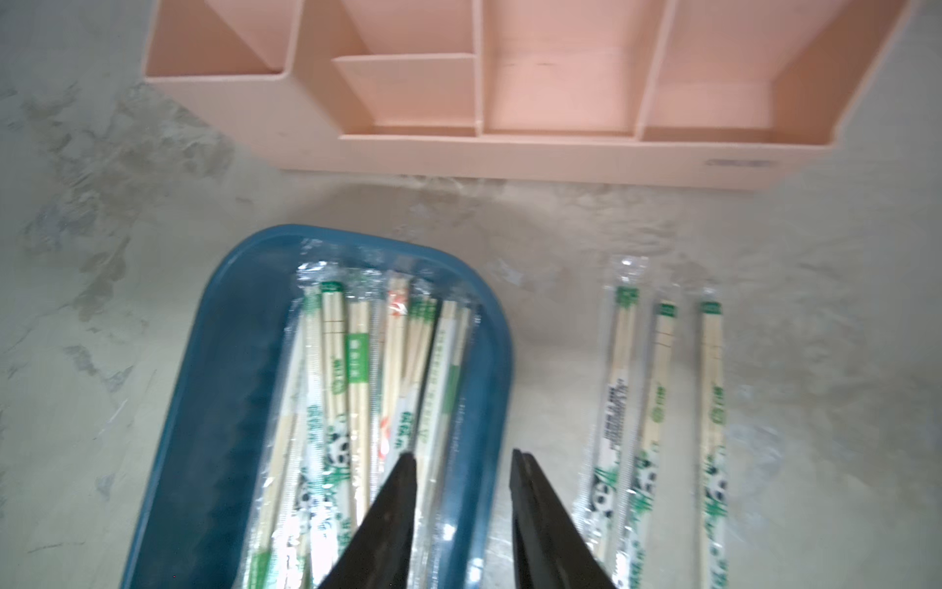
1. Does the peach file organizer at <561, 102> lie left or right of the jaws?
right
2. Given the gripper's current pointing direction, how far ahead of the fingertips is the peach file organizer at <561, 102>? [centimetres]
15.4
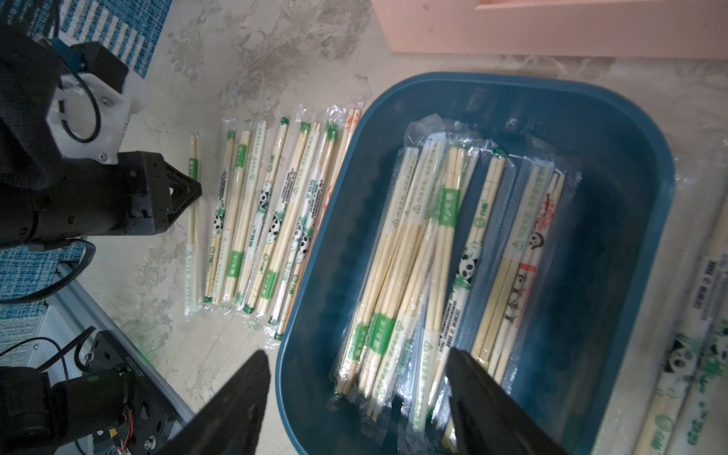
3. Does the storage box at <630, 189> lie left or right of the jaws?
right
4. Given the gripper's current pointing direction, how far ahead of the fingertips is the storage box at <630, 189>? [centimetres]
6.0
